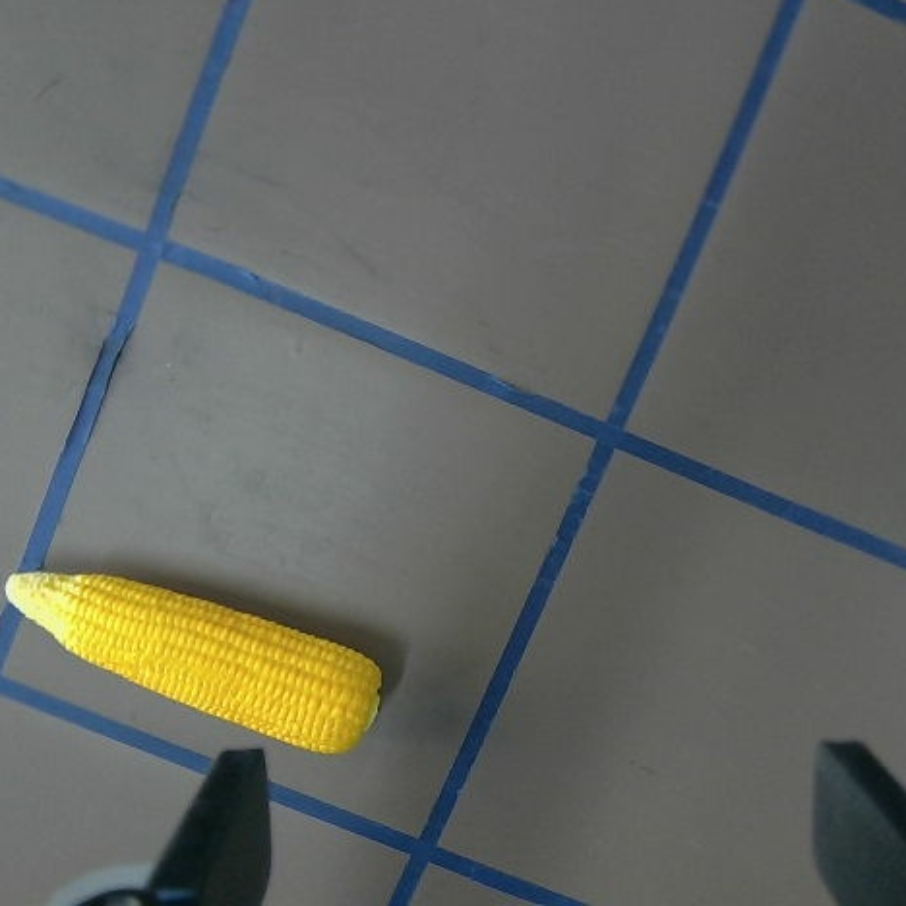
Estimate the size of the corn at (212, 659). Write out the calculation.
True size ~ 18.1 cm
Endpoints: (7, 589), (373, 714)
Size in pixels = sqrt((373 - 7)**2 + (714 - 589)**2) = 387 px
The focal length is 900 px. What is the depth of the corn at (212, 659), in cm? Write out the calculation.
Distance from the camera = focal length * true size / size in pixels = 900 * 18.1 / 387 = 42.1 cm
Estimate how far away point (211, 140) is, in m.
0.421
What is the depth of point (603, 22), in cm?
41.8
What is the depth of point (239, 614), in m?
0.428
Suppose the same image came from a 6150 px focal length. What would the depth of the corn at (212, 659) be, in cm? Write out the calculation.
Distance from the camera = focal length * true size / size in pixels = 6150 * 18.1 / 387 = 287.6 cm
